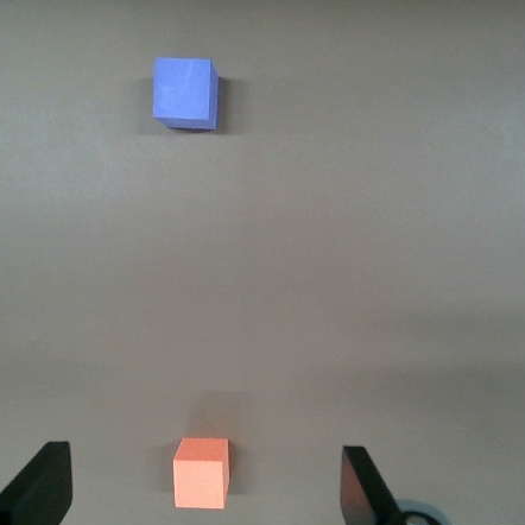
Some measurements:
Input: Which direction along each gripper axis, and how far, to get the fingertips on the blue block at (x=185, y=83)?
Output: left by 4.3 cm, up by 23.3 cm, forward by 34.0 cm
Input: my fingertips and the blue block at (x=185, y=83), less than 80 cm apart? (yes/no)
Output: yes
